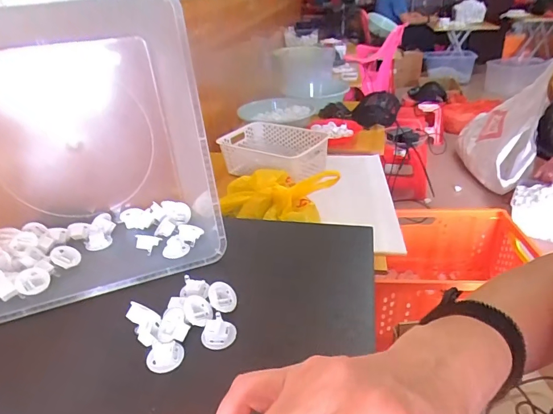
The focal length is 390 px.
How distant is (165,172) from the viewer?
578 millimetres

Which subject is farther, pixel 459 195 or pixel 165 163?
pixel 459 195

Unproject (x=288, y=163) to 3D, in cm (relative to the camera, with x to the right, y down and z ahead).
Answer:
(3.4, -12.1, 108.8)

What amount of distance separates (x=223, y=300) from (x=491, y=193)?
6.626 feet

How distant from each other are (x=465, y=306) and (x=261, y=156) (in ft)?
2.993

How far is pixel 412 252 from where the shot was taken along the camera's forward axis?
146.6 centimetres

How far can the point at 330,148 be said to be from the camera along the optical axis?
1364mm

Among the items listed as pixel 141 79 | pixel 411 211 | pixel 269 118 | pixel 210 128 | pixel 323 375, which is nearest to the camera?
pixel 323 375

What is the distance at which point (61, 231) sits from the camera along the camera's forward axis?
1.694 ft

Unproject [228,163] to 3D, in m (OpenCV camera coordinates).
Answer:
(-0.147, -0.133, 1.198)

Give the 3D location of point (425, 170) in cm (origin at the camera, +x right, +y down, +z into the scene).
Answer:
(78.9, -19.1, 206.5)

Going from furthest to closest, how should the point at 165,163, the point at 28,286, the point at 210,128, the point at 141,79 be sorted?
the point at 210,128 → the point at 165,163 → the point at 141,79 → the point at 28,286

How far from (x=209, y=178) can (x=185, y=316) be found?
152mm

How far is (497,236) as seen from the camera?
1395 mm

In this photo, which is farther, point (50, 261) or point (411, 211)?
point (411, 211)

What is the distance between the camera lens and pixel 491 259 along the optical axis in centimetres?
144.3

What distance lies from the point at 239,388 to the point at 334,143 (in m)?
1.246

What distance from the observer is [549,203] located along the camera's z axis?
5.253 feet

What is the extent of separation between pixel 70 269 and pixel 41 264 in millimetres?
30

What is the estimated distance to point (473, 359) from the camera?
0.675 feet

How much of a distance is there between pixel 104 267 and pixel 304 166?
725 mm

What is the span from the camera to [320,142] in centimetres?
116.4
